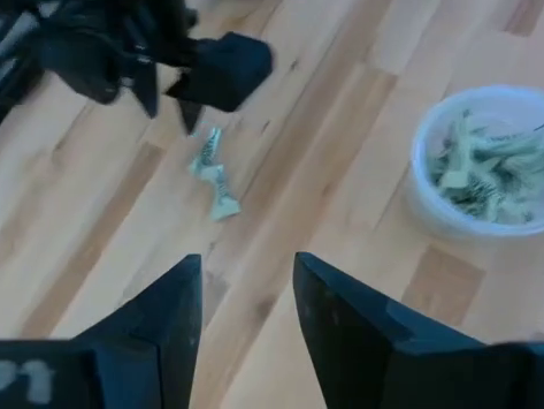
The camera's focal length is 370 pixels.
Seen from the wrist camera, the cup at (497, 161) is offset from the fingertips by 8in right.
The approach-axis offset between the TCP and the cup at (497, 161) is 7in.
